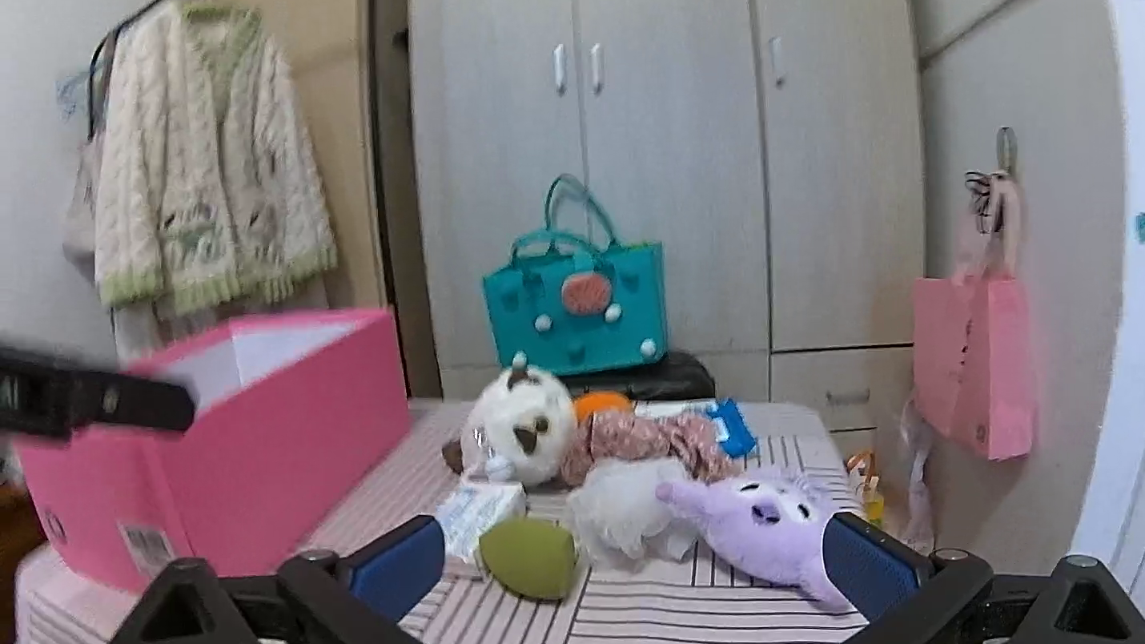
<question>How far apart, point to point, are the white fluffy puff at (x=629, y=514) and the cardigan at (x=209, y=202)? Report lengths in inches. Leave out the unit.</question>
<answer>43.2</answer>
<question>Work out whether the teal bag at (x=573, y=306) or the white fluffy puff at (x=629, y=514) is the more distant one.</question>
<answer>teal bag</answer>
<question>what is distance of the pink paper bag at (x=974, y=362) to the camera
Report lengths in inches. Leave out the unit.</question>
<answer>32.1</answer>
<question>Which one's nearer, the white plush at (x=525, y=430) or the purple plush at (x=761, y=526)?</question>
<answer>purple plush</answer>
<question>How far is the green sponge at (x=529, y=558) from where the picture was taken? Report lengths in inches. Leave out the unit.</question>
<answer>11.1</answer>
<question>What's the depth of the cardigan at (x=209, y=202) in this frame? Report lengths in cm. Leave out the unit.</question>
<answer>90.1</answer>
